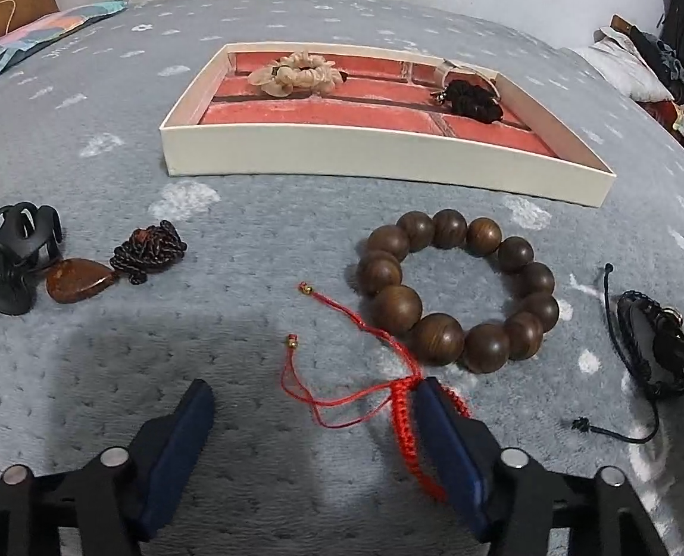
Seen from the camera, which is farther off, point (108, 257) or point (126, 409)?
point (108, 257)

Would you say point (617, 267) or point (106, 132) is farther from the camera?
point (106, 132)

What is the true 3D distance from point (617, 267) to point (126, 409)? Measure in centimeters. Digits only.
27.9

Can you measure point (108, 257) to point (396, 42)? Measure in centimeters. Digits only.
59.5

I'd like to know which is nearer the camera: point (593, 295) or point (396, 42).
point (593, 295)

does point (178, 231) sit further than 7 centimeters away from the lens
yes

